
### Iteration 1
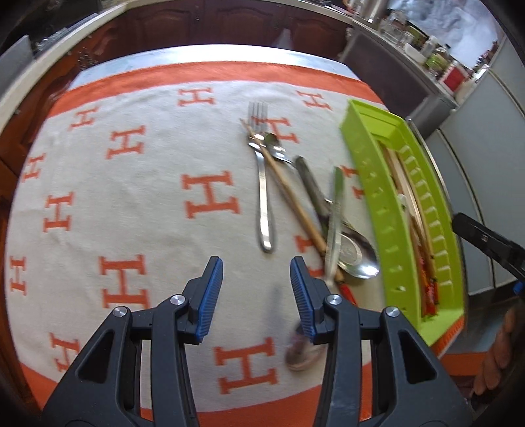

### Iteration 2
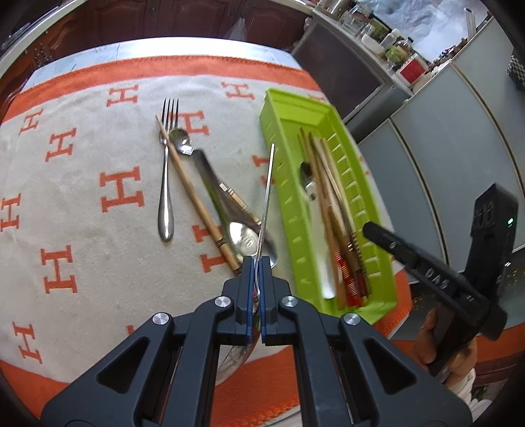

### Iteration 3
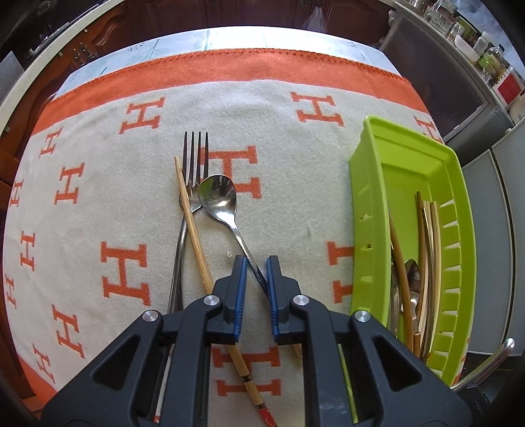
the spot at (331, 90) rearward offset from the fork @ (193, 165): 1.5 in
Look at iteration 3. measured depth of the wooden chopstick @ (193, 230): 5.0 in
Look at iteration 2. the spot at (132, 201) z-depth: 6.6 in
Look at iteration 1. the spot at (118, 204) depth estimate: 6.1 in
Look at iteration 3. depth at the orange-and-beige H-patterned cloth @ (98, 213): 5.2 in
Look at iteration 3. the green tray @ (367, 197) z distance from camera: 4.7 in
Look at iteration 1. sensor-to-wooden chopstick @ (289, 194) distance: 7.3 in
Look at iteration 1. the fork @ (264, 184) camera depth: 7.4 in
